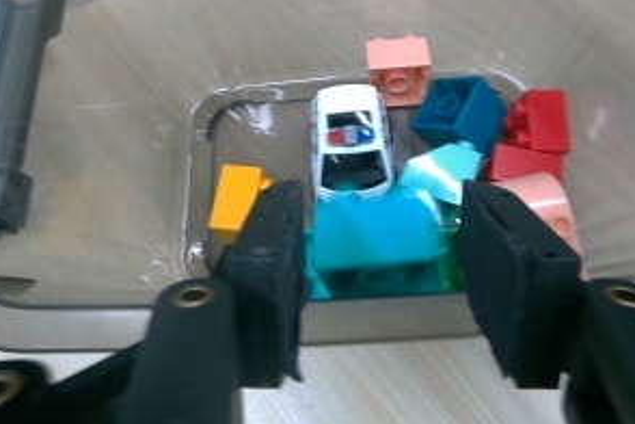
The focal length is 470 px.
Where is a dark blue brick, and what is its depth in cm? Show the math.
Pixel: (456, 113)
Opposite edges: (422, 106), (503, 118)
Apparent size = sqrt((503 - 422)**2 + (118 - 106)**2) = 82 px
Real size ~ 4.2 cm
Depth = focal length * real size / apparent size = 470 * 4.2 / 82 = 24.1 cm
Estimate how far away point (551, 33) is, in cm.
28.2
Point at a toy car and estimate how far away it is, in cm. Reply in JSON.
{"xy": [353, 137], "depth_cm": 21.5}
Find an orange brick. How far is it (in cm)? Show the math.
Pixel: (236, 197)
Opposite edges: (210, 228), (252, 167)
Apparent size = sqrt((252 - 210)**2 + (228 - 167)**2) = 74 px
Real size ~ 3.4 cm
Depth = focal length * real size / apparent size = 470 * 3.4 / 74 = 21.6 cm
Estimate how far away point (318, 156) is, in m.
0.22
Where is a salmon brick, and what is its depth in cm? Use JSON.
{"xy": [398, 68], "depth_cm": 23.7}
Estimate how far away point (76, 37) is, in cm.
29.5
